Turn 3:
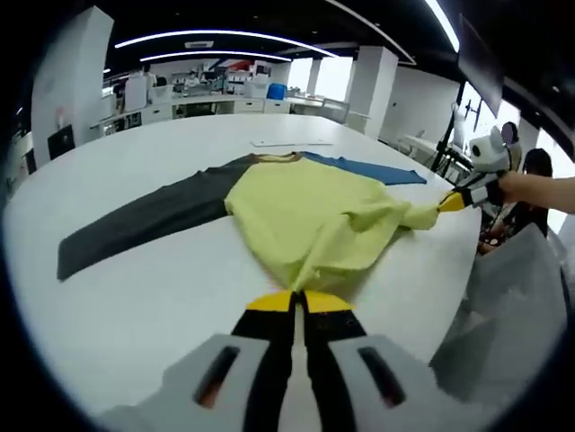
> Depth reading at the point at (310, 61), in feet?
18.5 feet.
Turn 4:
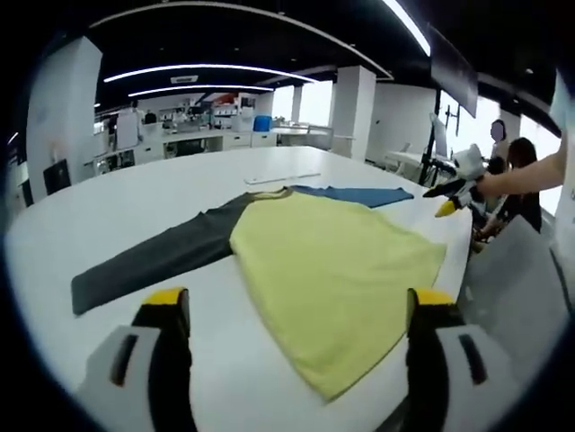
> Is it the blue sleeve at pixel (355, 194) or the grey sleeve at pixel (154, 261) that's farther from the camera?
The blue sleeve.
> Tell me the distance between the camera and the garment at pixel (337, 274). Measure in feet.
0.8 feet.
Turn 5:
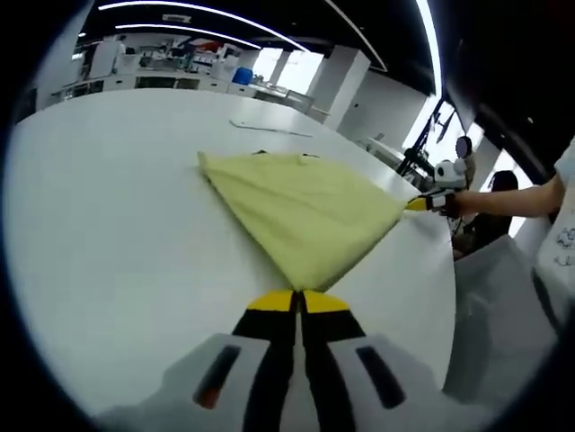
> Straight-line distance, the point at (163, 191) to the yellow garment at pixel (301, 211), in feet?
0.5 feet.
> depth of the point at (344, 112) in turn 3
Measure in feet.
8.5 feet.
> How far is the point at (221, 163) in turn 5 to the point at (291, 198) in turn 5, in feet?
0.3 feet.
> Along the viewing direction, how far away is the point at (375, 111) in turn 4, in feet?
15.8 feet.
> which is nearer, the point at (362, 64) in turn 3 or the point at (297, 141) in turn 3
The point at (297, 141) in turn 3.
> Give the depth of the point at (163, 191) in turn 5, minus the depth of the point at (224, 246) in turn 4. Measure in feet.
-0.4 feet.
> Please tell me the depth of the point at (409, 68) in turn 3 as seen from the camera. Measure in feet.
11.6 feet.
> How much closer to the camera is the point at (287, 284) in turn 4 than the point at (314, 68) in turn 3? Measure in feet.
17.8 feet.
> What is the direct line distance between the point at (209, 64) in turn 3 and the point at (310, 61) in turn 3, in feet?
12.3 feet.
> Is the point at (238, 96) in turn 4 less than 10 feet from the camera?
No.
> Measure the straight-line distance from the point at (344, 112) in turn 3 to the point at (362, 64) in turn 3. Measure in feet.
8.3 feet.
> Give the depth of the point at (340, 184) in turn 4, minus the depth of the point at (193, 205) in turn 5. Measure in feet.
1.5 feet.
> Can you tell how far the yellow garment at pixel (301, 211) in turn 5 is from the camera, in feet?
0.7 feet.
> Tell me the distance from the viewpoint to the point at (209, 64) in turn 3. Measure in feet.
15.3 feet.
